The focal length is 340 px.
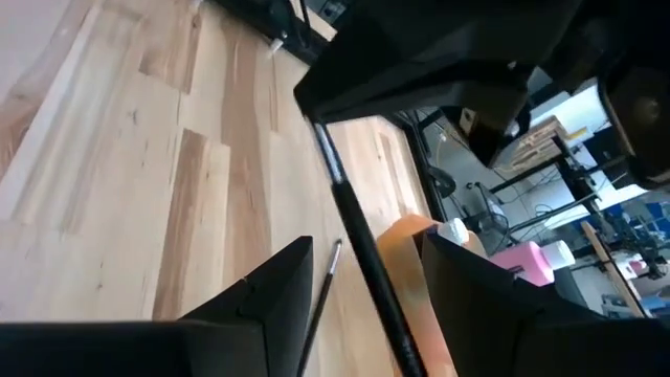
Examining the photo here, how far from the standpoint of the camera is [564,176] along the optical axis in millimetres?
2921

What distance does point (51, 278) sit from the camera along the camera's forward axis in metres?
0.18

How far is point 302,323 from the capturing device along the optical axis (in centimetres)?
8.8

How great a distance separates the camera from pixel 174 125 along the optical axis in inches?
11.11

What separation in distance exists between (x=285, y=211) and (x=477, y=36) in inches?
10.08

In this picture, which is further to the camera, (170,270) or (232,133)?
(232,133)

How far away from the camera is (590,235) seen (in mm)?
2572

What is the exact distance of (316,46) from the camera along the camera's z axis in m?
0.53

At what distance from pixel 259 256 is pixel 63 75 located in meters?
0.19

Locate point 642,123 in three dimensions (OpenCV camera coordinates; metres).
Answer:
(0.101, -0.022, 0.113)

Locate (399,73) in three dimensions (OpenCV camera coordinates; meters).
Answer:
(0.018, -0.035, 0.104)

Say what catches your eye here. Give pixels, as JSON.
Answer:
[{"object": "brush handle", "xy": [360, 246]}]

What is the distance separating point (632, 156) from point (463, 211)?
307.2 cm

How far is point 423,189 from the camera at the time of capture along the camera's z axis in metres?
0.59

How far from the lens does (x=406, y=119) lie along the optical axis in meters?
0.65

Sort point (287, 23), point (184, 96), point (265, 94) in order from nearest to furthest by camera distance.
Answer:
point (184, 96) < point (265, 94) < point (287, 23)

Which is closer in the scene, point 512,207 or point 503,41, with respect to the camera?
point 503,41

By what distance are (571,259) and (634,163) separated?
30.9cm
